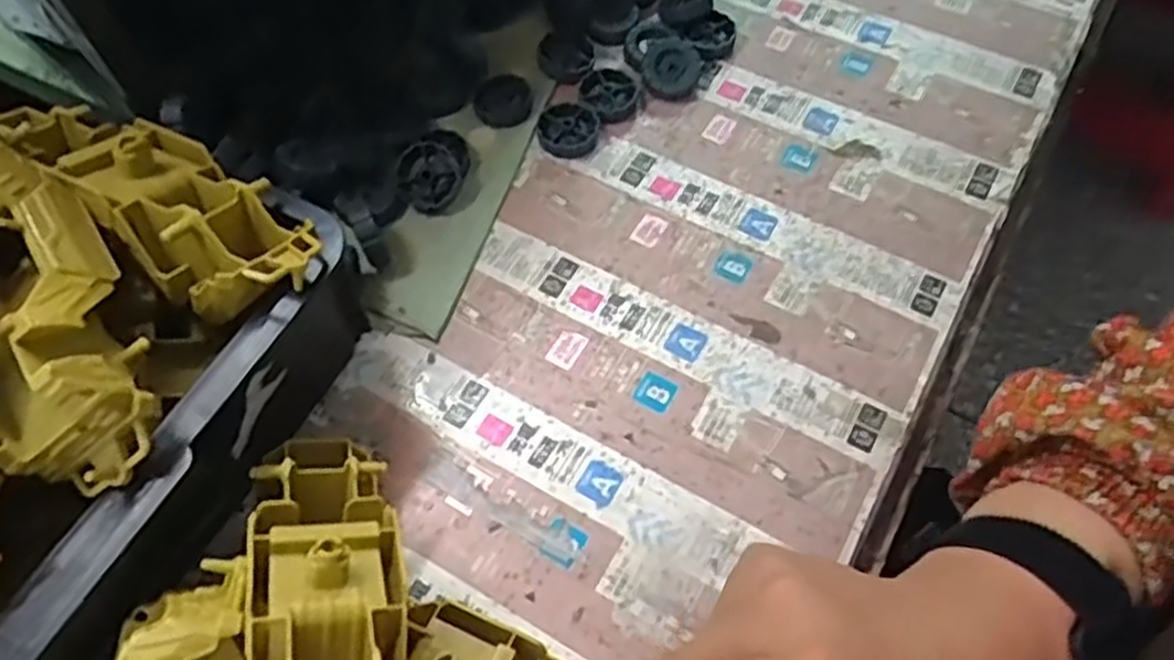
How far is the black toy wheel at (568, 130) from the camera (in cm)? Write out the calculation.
Opposite edges: (535, 128), (601, 128)
Real span: about 4.2 cm
Span in the image = 601 - 535 = 66 px
Focal length: about 830 px
Distance from the camera = focal length * real span / span in the image = 830 * 4.2 / 66 = 52.8 cm
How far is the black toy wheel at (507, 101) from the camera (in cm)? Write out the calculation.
Opposite edges: (472, 101), (533, 101)
Real span: about 4.0 cm
Span in the image = 533 - 472 = 61 px
Distance from the camera = focal length * real span / span in the image = 830 * 4.0 / 61 = 54.4 cm
